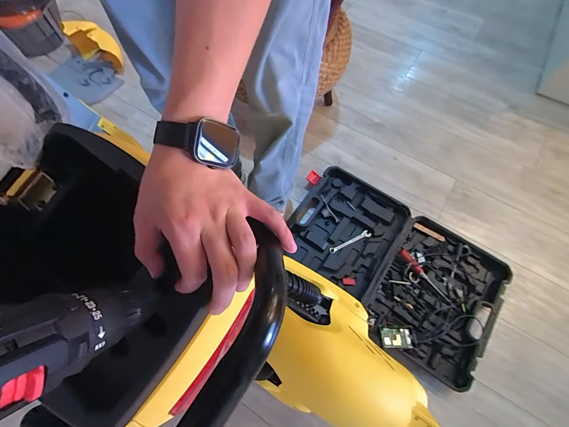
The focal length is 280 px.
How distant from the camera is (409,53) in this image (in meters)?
1.32

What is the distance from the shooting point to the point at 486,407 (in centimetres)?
77.2

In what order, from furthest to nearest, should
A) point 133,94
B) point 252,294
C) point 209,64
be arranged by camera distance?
point 133,94, point 252,294, point 209,64

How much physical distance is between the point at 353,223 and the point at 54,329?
0.89 m

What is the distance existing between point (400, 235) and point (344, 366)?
0.58 m

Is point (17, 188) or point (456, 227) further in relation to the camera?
point (456, 227)

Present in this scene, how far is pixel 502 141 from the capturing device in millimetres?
1162

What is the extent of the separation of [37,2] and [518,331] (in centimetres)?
223.0

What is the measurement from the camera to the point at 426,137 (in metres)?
1.14

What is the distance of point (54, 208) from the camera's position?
0.40m

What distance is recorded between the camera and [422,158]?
1.11m

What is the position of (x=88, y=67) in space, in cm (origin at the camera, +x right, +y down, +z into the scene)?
(-85.7, -63.8, 124.3)

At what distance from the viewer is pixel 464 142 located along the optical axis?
1.12m

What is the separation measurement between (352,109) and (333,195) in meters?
0.45

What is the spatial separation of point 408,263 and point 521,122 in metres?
0.83

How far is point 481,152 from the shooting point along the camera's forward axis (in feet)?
3.67

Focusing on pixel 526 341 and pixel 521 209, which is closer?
pixel 526 341

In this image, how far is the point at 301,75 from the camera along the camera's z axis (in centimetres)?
56.9

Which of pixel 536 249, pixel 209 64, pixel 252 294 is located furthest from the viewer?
pixel 536 249

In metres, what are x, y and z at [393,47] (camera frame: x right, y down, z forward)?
(0.523, -0.795, 1.359)

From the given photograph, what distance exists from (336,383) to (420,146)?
97.5 centimetres

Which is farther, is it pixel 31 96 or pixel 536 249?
pixel 536 249

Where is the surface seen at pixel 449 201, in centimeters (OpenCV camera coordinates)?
(58.7, -4.3, 101.2)
